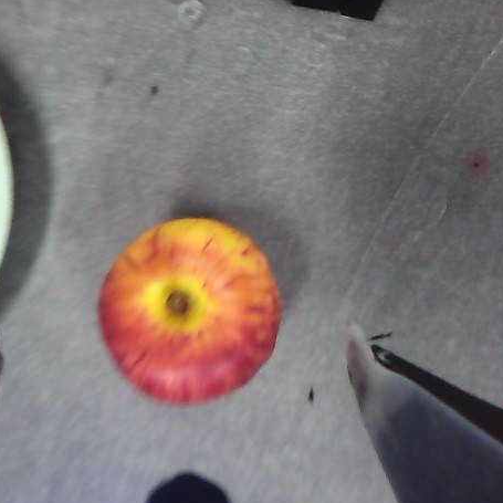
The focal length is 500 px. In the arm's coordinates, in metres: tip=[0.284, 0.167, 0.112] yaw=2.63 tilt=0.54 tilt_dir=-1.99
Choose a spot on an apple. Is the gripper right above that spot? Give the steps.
Apple: at (189, 308)
Where the gripper would land: (184, 344)
Offset right in the image ≈ 0.001 m
Offset up in the image ≈ 0.012 m
Image right, in the arm's axes = (cos(yaw), sin(yaw)) = (cos(2.63), sin(2.63)) = (-0.872, 0.490)
Image up, in the arm's axes = (-sin(yaw), cos(yaw)) = (-0.490, -0.872)
Move = offset right × image right + offset up × image up = 0.001 × (-0.872, 0.490) + 0.012 × (-0.490, -0.872) = (-0.007, -0.010) m
Goal = tip + move = (0.284, 0.167) + (-0.007, -0.010) = (0.277, 0.157) m
Distance to move = √((-0.007)² + (-0.010)²) = 0.012 m
Lined up (within 0.02 m)? 0.012 < 0.02, so yes
